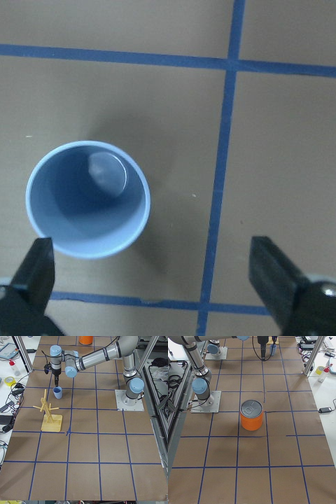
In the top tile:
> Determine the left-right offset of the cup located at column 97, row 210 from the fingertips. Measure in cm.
Probably 4.1 centimetres left.
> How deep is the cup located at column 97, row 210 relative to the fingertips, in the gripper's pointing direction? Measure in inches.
About 5.1 inches.
